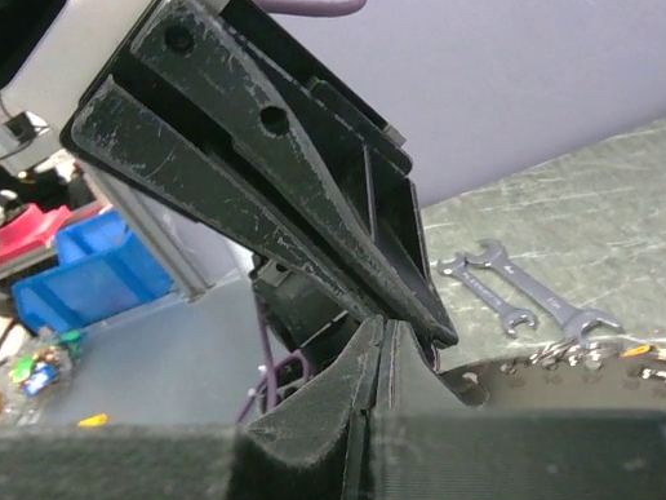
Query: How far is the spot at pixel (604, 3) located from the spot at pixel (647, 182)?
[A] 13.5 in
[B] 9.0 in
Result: B
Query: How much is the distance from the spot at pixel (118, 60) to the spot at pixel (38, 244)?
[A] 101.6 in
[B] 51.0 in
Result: B
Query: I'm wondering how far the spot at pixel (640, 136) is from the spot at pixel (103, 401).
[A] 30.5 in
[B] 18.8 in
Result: A
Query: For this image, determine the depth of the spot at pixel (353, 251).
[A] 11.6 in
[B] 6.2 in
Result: B
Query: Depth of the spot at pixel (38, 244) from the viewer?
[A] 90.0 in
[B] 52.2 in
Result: B
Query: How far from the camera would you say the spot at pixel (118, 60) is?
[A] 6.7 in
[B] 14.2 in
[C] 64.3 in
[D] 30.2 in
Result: A
